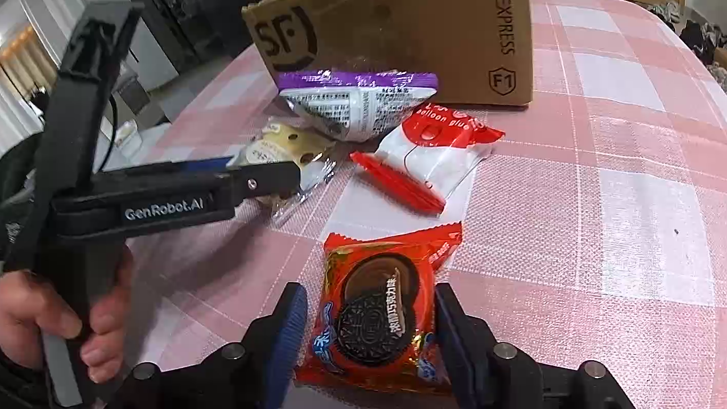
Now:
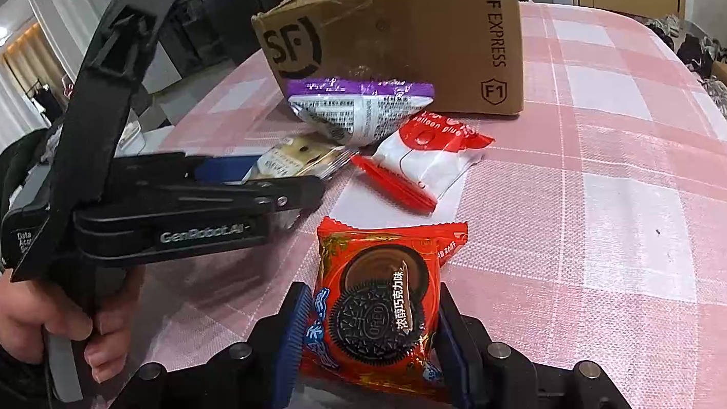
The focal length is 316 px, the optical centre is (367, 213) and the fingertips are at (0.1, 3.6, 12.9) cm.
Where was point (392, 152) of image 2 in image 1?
[395, 148]
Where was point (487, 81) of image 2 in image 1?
[495, 70]
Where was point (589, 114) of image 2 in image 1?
[600, 105]
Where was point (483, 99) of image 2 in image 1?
[490, 89]
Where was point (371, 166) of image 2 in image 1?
[373, 164]
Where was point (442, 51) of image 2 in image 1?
[447, 38]
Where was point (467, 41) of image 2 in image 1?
[475, 27]
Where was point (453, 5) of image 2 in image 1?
out of view
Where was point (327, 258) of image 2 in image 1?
[330, 272]
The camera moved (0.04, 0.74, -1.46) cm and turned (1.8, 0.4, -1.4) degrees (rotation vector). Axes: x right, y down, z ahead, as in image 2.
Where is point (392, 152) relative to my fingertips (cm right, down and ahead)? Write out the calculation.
Match in image 1: (395, 148)
Lens distortion: small
Corrected for the turn = (395, 148) rotated by (-1.8, -0.4, 1.4) degrees = (394, 159)
Disparity in y = 159 − 152 = 7 px, too small to triangulate
Depth by eye ≈ 20.3 cm
Right of the camera = (x − centre x) × depth ÷ focal length = (392 − 367) × 20.3 ÷ 316 = 1.6 cm
Down from the camera = (y − centre y) × depth ÷ focal length = (152 − 213) × 20.3 ÷ 316 = -3.9 cm
From the fingertips = (right, down, depth) − fingertips = (1.6, -3.9, 20.3) − (0.1, 3.6, 12.9) = (1.5, -7.5, 7.4) cm
Between the fingers? no
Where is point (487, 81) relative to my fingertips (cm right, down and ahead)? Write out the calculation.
Match in image 1: (495, 70)
Lens distortion: too large to triangulate
Depth by eye ≈ 20.8 cm
Right of the camera ≈ 8.9 cm
Down from the camera ≈ -9.8 cm
From the fingertips = (right, down, depth) − fingertips = (8.9, -9.8, 20.8) − (0.1, 3.6, 12.9) = (8.8, -13.4, 7.9) cm
Between the fingers? no
